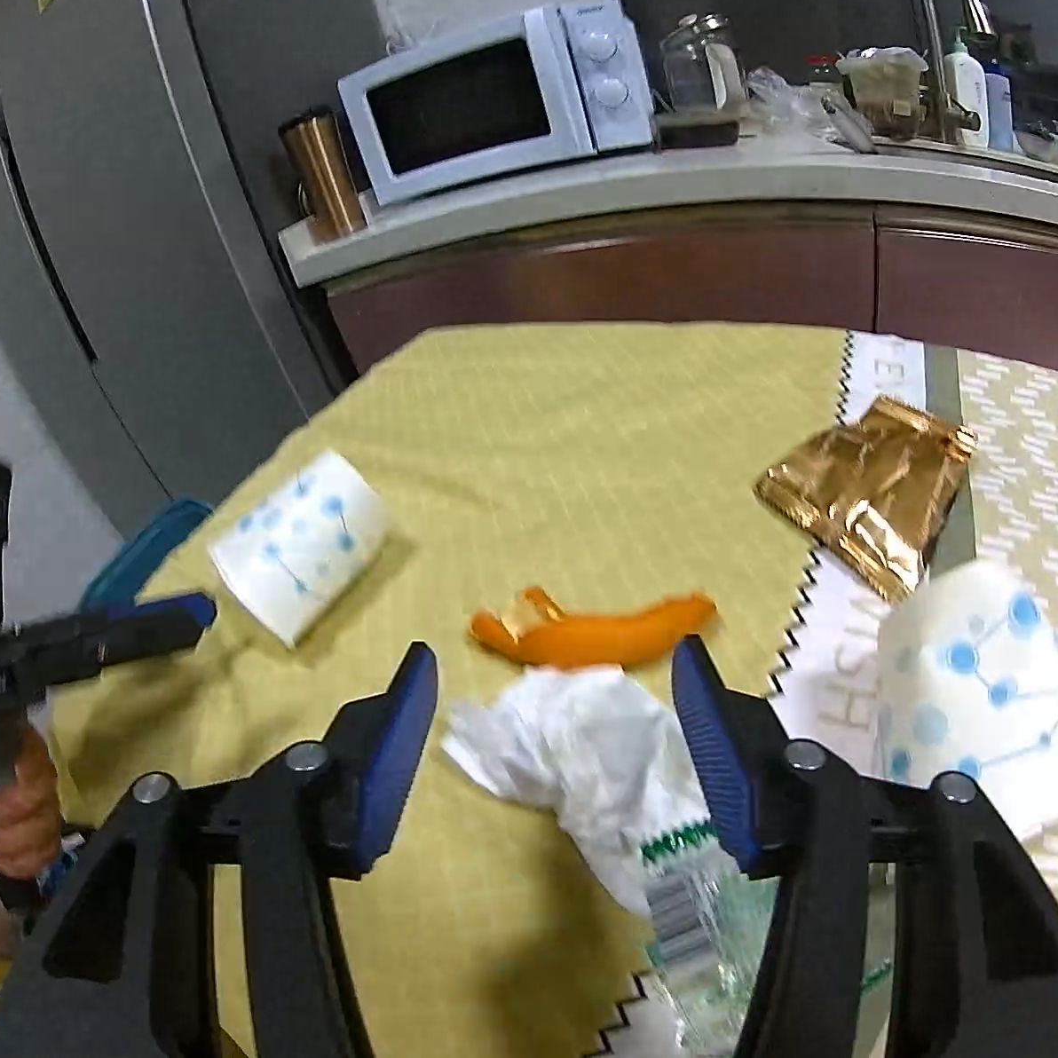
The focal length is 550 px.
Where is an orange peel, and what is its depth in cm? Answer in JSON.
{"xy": [593, 628], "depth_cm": 18.0}
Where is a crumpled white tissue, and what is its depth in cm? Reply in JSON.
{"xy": [584, 757], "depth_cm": 13.3}
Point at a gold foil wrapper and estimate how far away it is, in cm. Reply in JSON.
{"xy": [868, 495], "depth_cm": 19.8}
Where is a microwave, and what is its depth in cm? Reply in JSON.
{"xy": [495, 105], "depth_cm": 62.2}
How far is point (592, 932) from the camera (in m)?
0.120
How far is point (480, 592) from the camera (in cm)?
22.6
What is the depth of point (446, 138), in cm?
67.7
